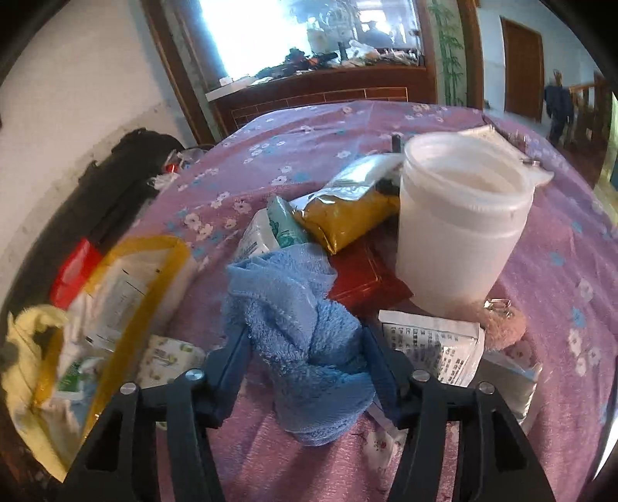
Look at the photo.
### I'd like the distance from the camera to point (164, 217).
It's roughly 33.6 centimetres from the lens.

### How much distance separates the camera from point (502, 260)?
About 9.4 centimetres from the camera.

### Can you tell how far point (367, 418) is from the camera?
The depth is 11.8 centimetres.

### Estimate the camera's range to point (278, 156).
38.0 centimetres, roughly.

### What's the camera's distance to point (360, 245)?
The depth is 17.2 centimetres.

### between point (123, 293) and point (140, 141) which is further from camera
point (140, 141)

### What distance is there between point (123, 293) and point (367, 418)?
Just about 24.0 centimetres.

